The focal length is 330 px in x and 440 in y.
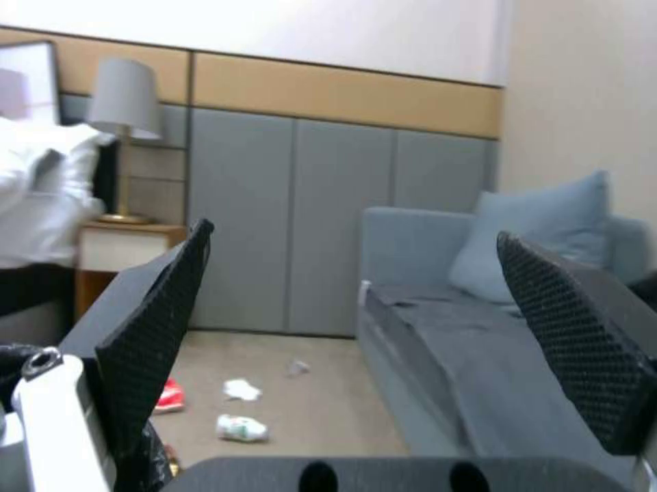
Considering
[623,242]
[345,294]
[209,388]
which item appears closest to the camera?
[623,242]

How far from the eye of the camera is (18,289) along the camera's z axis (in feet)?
3.904

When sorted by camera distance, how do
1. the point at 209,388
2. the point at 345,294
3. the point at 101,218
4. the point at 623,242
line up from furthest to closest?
1. the point at 345,294
2. the point at 101,218
3. the point at 209,388
4. the point at 623,242

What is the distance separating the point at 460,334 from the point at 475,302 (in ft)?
1.508

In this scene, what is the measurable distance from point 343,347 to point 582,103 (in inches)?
51.68

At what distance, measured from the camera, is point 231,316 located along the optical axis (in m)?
1.834

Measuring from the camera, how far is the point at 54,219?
1.321 meters

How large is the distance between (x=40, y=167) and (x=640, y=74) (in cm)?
228.5

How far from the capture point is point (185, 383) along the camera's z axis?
4.070ft

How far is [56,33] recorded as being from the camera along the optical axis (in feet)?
5.529

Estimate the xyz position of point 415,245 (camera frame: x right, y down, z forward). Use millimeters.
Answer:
(432, -8, 1672)

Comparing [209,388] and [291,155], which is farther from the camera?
[291,155]

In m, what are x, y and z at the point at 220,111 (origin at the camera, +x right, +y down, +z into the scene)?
(-0.578, -0.546, 1.767)

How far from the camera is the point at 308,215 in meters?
1.823

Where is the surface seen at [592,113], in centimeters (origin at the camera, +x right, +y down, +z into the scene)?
(100.3, -38.8, 125.7)

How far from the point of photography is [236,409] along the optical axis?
3.568 ft

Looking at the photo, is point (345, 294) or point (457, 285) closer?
point (457, 285)

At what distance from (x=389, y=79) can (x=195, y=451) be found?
5.287 feet

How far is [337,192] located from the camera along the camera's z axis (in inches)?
72.05

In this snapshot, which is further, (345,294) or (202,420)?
(345,294)

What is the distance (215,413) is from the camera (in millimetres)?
1063

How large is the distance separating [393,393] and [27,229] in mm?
1380

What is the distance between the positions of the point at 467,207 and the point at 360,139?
0.676 m
